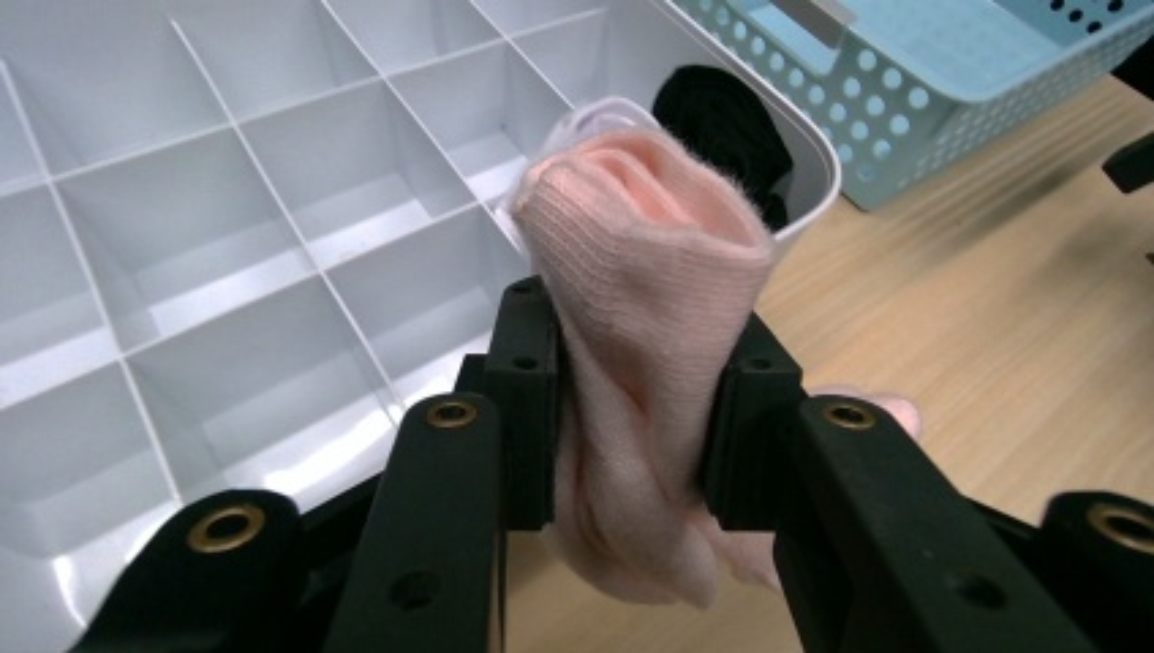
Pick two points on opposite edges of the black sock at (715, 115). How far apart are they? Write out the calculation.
Physical span: about 6.4 cm
Opposite edges: (672, 73), (783, 181)
Apparent span = sqrt((783 - 672)^2 + (181 - 73)^2) = 155 px
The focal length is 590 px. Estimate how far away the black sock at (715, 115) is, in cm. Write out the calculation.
Distance = focal length * physical span / apparent span = 590 * 6.4 / 155 = 24.4 cm
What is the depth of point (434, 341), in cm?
24.6
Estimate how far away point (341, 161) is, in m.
0.27
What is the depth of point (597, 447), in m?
0.09
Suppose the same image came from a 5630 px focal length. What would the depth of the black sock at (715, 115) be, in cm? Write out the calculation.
Distance = focal length * physical span / apparent span = 5630 * 6.4 / 155 = 232.5 cm
